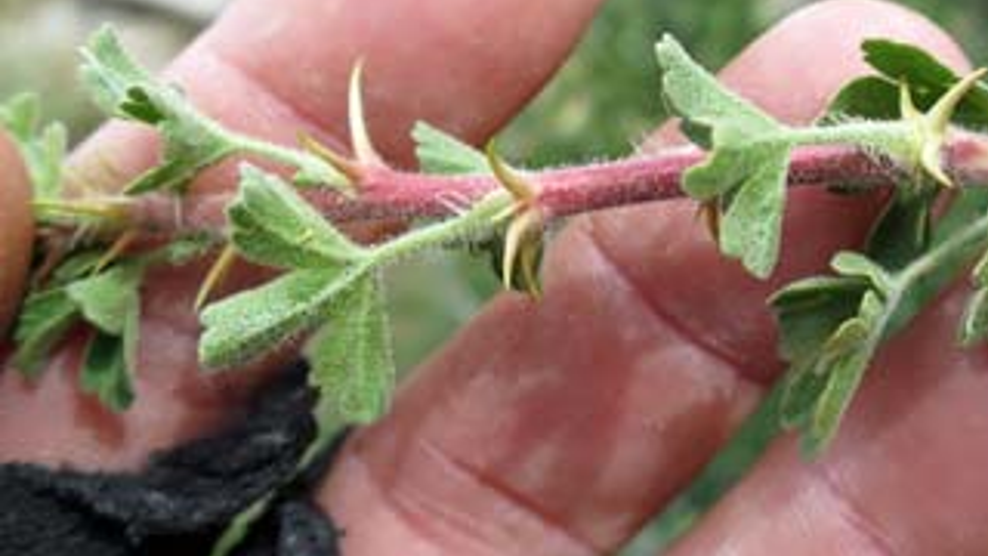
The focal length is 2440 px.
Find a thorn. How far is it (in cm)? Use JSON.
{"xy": [940, 125], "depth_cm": 18.4}
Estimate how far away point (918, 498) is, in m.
0.211
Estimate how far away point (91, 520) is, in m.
0.212
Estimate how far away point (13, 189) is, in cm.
19.6
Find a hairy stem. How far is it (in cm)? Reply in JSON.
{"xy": [600, 186], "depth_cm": 18.7}
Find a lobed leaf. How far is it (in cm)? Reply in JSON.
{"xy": [730, 159], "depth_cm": 17.8}
